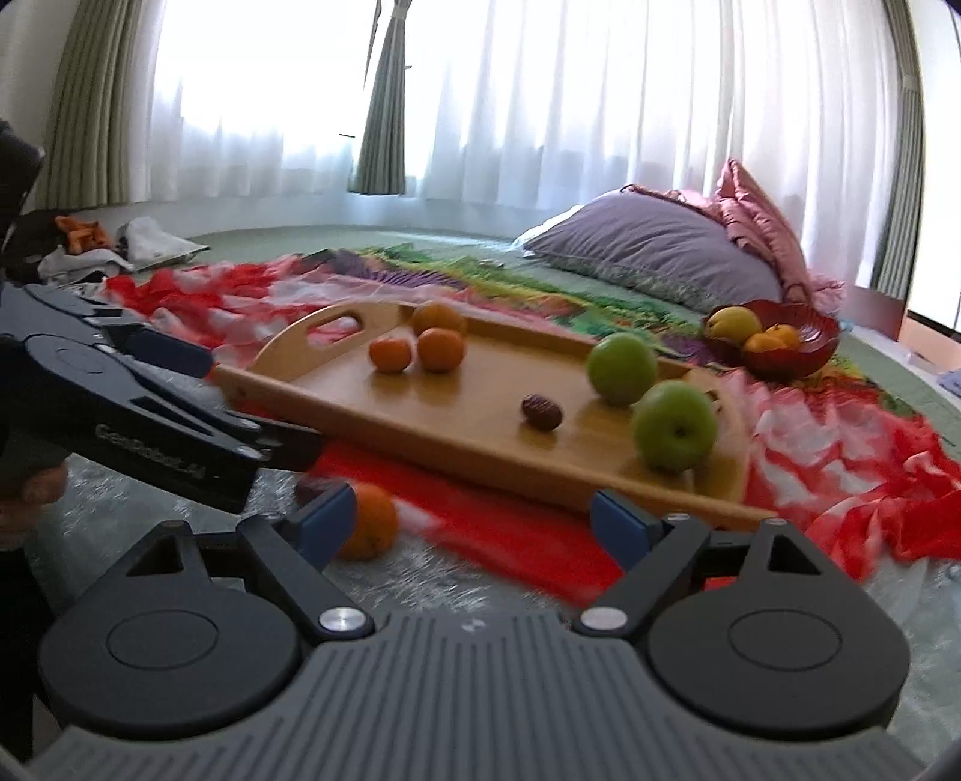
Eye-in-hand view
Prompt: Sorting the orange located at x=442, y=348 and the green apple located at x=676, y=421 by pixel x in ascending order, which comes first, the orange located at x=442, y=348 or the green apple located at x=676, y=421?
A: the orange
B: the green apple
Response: A: the orange

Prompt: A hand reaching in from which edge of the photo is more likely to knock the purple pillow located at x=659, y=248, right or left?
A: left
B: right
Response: B: right

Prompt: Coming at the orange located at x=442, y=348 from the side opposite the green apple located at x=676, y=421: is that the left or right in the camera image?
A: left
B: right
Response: A: left

